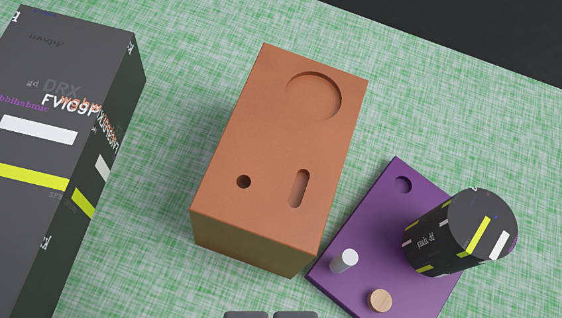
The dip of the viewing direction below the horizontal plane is 65°.
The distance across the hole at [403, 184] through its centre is 0.012 m.
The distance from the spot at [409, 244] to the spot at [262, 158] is 0.109 m.
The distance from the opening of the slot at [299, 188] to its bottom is 0.005 m.
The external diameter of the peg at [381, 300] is 0.012 m.
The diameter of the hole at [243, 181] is 0.007 m.
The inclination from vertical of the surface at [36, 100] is 90°.
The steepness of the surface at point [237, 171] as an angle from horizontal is 0°.
